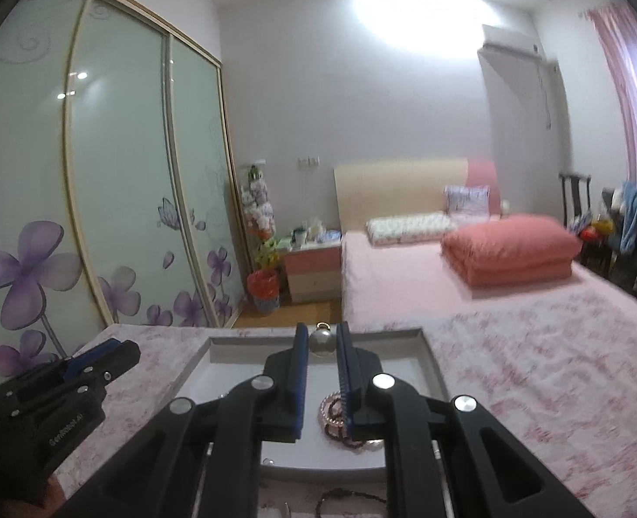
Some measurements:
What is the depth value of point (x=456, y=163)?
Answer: 200 centimeters
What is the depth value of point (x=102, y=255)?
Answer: 86 centimeters
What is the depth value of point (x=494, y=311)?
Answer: 40 centimeters
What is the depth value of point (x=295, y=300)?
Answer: 219 centimeters
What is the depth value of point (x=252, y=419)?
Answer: 6 centimeters
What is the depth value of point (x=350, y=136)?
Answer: 210 centimeters
